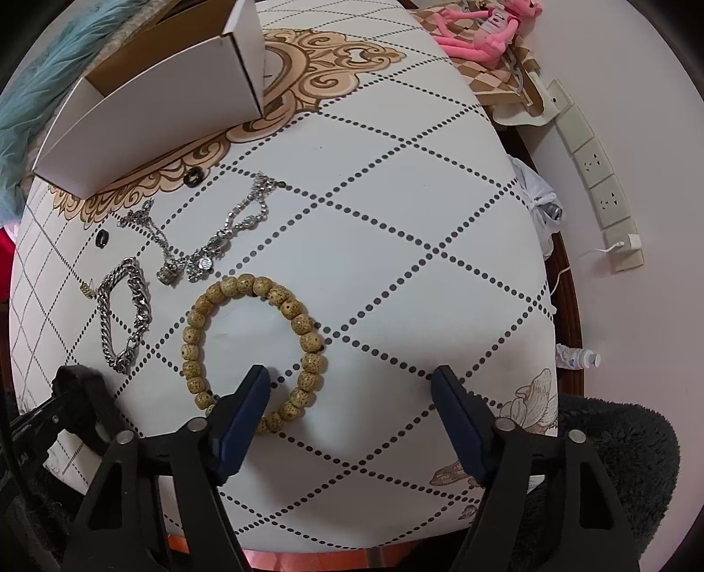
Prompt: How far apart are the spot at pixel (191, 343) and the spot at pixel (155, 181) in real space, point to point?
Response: My estimate is 11.6 centimetres.

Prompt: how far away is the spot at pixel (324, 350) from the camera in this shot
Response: Around 12.3 centimetres.

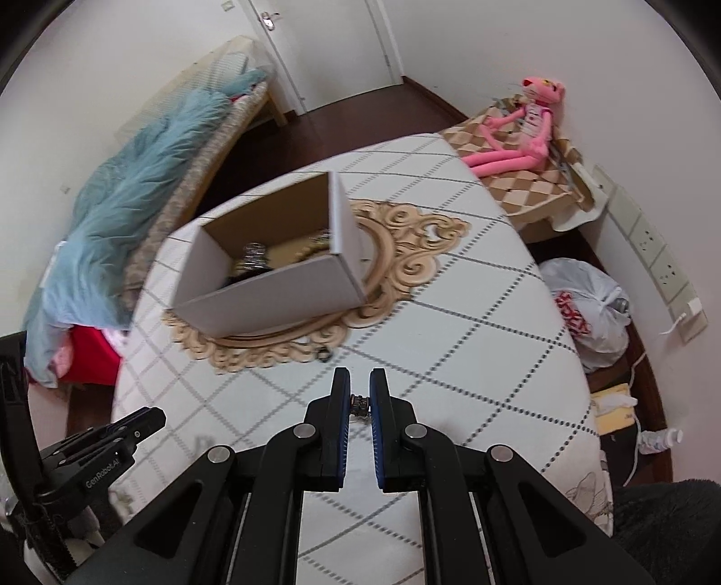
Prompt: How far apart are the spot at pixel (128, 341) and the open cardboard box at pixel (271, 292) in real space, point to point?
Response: My estimate is 35.1 centimetres.

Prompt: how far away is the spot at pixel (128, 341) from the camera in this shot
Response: Around 33.9 centimetres.

